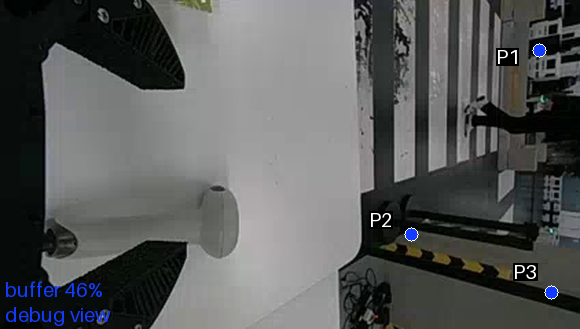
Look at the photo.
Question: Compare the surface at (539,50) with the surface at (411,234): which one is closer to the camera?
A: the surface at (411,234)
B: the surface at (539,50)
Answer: A: the surface at (411,234)

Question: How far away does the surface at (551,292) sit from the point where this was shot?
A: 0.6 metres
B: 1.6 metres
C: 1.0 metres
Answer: C: 1.0 metres

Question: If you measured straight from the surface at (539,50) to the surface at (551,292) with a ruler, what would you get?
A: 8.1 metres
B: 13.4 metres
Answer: A: 8.1 metres

